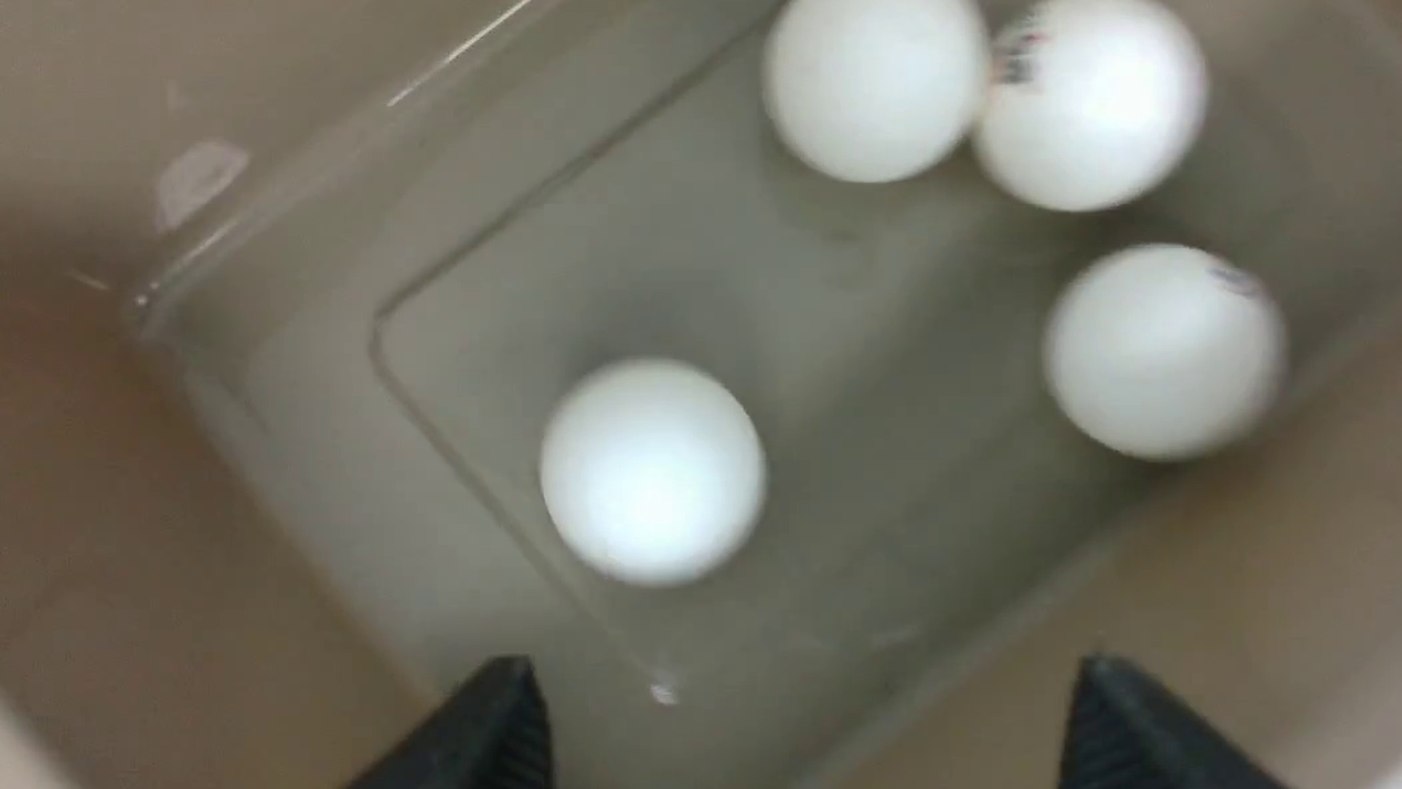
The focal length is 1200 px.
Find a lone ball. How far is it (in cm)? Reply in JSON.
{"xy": [651, 468], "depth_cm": 19.9}
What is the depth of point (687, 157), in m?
0.239
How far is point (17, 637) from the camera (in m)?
0.152
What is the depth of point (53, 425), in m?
0.192
